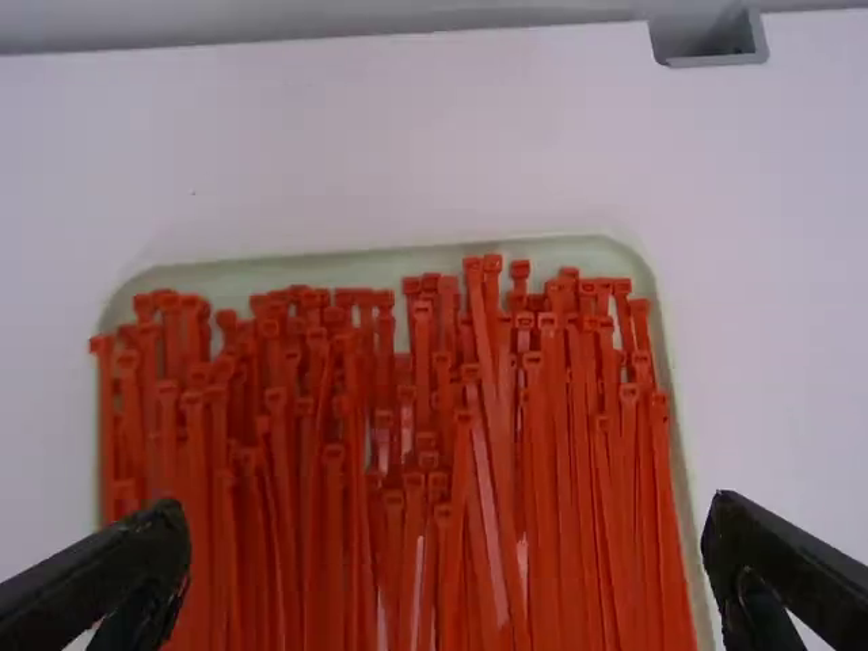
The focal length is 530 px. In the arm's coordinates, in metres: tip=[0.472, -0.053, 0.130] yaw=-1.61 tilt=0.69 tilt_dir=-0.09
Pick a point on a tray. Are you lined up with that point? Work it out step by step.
Tray: at (381, 255)
Going straight down, the gripper lands at: (435, 485)
Offset right in the image ≈ -0.025 m
Offset up in the image ≈ 0.108 m
Image right, in the arm's axes = (cos(yaw), sin(yaw)) = (cos(-1.61), sin(-1.61)) = (-0.039, -0.999)
Image up, in the arm's axes = (-sin(yaw), cos(yaw)) = (0.999, -0.039)
Move = offset right * image right + offset up * image up = -0.025 * (-0.039, -0.999) + 0.108 * (0.999, -0.039) = (0.109, 0.021) m
Goal = tip + move = (0.472, -0.053) + (0.109, 0.021) = (0.581, -0.032) m
Distance to move = sqrt(0.109^2 + 0.021^2) = 0.111 m
Lined up (within 0.02 m)? 0.111 >= 0.02, so no
